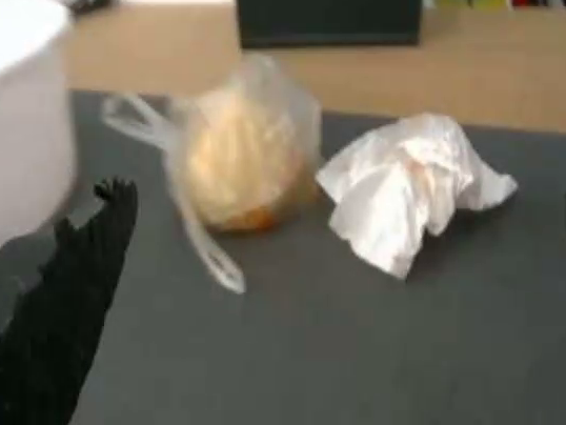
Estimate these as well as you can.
### Estimate depth: the spot at pixel [40, 317].
Approximately 85 millimeters

### What's the z-distance of the spot at pixel [565, 332] from the camera?
Approximately 240 millimeters

### What is the distance between the camera and the spot at pixel [286, 45]?
Approximately 571 millimeters

### What is the direct line distance between the spot at pixel [40, 317] and the spot at pixel [298, 58]?
Approximately 483 millimeters

### Which lies at the greater depth: the spot at pixel [298, 58] or the spot at pixel [220, 303]?
The spot at pixel [298, 58]

### delta depth the spot at pixel [547, 219] vs the spot at pixel [34, 358]?
Approximately 216 millimeters

### How far is the spot at pixel [34, 358] located from the spot at pixel [286, 45]?
Approximately 515 millimeters

### What's the 3D distance the spot at pixel [220, 303] to the spot at pixel [565, 332]?
Approximately 175 millimeters

